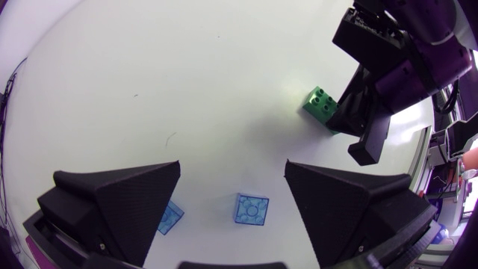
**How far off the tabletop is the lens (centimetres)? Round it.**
Approximately 19cm

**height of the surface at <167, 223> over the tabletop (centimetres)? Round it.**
Approximately 2cm

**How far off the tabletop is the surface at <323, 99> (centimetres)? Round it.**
Approximately 2cm

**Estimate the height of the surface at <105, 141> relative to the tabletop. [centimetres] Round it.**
Approximately 0cm

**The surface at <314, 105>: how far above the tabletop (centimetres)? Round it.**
Approximately 2cm

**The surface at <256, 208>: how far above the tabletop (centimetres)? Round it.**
Approximately 2cm

